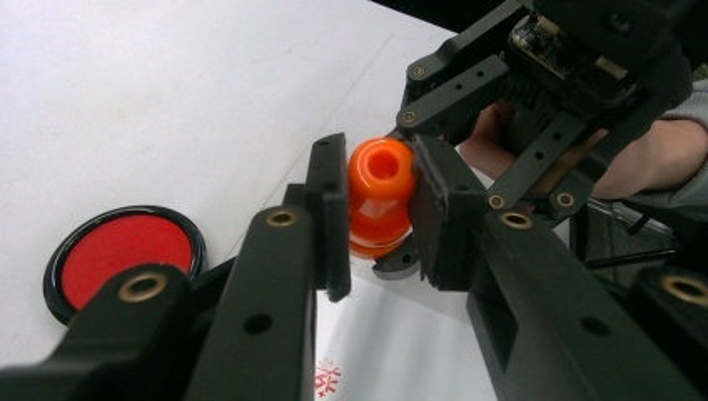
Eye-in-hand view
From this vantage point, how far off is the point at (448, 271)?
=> Maybe 8.0 cm.
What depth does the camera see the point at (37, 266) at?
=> 17.6 cm, roughly.
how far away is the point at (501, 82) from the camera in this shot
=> It's 14.5 cm away.
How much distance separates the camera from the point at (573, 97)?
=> I'd say 12.8 cm.
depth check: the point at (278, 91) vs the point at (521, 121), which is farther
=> The point at (278, 91).
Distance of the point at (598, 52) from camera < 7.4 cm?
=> No
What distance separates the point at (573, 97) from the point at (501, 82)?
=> Straight line: 2.8 cm.
